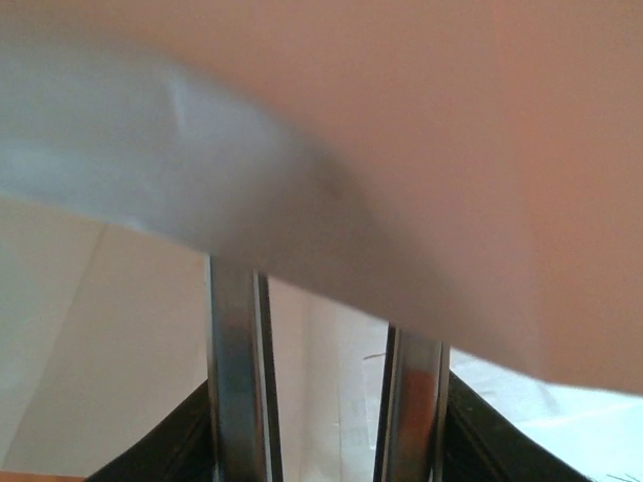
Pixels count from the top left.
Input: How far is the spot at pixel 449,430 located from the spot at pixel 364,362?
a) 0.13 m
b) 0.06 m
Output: a
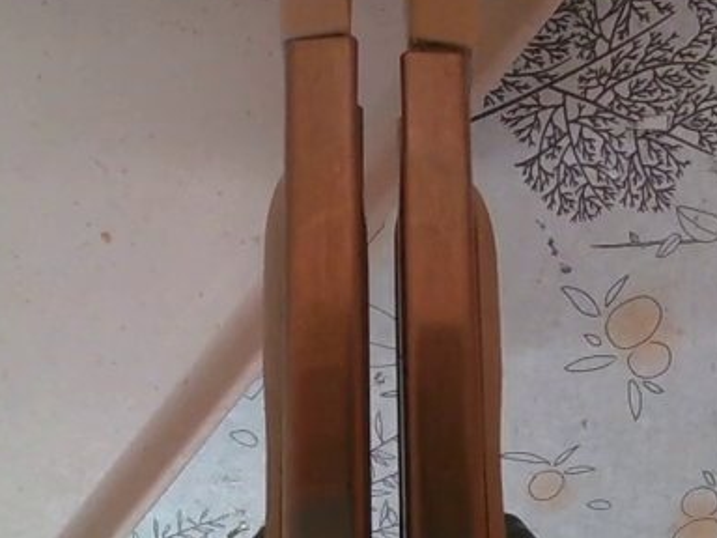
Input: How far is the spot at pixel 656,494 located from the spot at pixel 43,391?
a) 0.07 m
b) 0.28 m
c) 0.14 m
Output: c
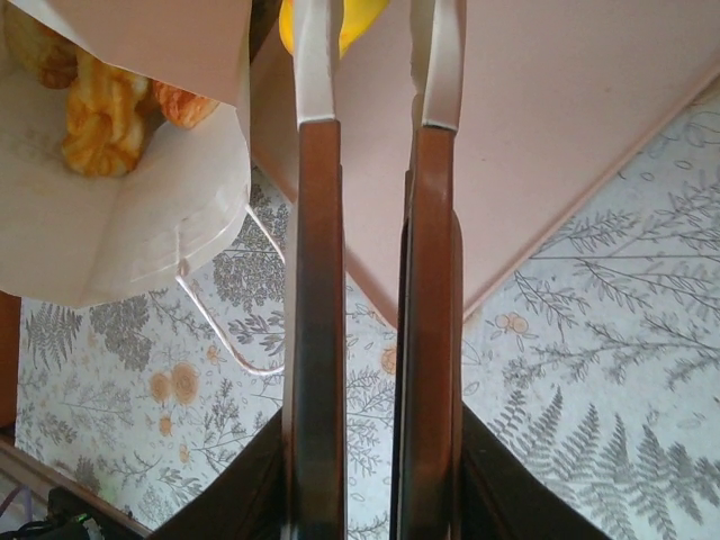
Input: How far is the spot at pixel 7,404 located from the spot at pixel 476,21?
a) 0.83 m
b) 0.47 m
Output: a
